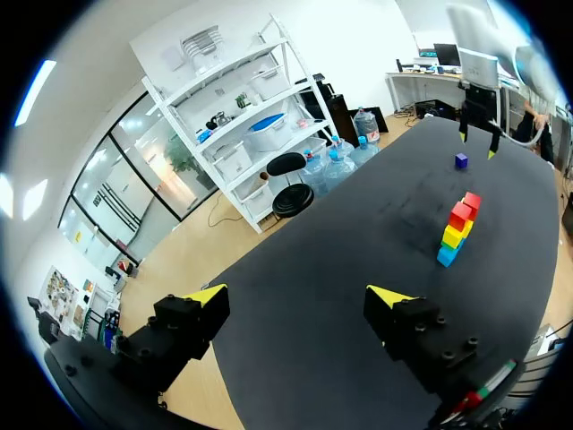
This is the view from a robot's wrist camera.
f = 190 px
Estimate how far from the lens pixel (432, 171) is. 0.42 m
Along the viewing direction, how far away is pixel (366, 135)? 1.95 m
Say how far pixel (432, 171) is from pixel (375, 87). 2.46 m
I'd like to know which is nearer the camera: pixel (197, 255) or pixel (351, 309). pixel (351, 309)
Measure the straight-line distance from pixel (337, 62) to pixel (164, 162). 2.92 m
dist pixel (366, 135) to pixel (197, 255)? 2.48 m
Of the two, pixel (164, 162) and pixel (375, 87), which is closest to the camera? pixel (375, 87)
